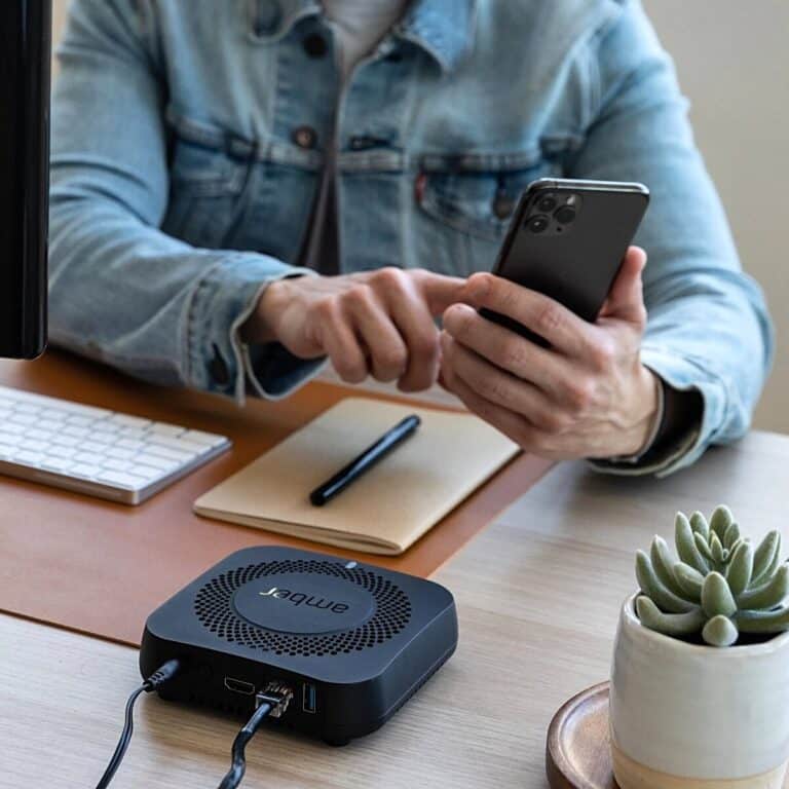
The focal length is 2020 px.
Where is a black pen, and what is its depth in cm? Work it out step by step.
Position in the image: (365, 461)
Opposite edges: (312, 503), (418, 417)
Apparent size = √((418 − 312)² + (503 − 417)²) = 136 px
Physical size ≈ 8.8 cm
Distance from the camera = focal length × physical size ÷ apparent size = 2020 × 8.8 ÷ 136 = 130.7 cm
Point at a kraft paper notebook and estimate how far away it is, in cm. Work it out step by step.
Position in the image: (379, 490)
Opposite edges: (194, 509), (518, 450)
Apparent size = √((518 − 194)² + (509 − 450)²) = 329 px
Physical size ≈ 20.9 cm
Distance from the camera = focal length × physical size ÷ apparent size = 2020 × 20.9 ÷ 329 = 128.3 cm
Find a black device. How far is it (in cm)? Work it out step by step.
Position in the image: (303, 639)
Opposite edges: (143, 636), (454, 642)
Apparent size = √((454 − 143)² + (642 − 636)²) = 311 px
Physical size ≈ 15.9 cm
Distance from the camera = focal length × physical size ÷ apparent size = 2020 × 15.9 ÷ 311 = 103.3 cm
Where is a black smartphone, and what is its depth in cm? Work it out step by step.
Position in the image: (570, 242)
Opposite edges: (496, 323), (626, 183)
Apparent size = √((626 − 496)² + (323 − 183)²) = 191 px
Physical size ≈ 11.6 cm
Distance from the camera = focal length × physical size ÷ apparent size = 2020 × 11.6 ÷ 191 = 122.7 cm
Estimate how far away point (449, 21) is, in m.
1.628
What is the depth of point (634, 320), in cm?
130.1
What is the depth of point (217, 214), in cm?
170.8
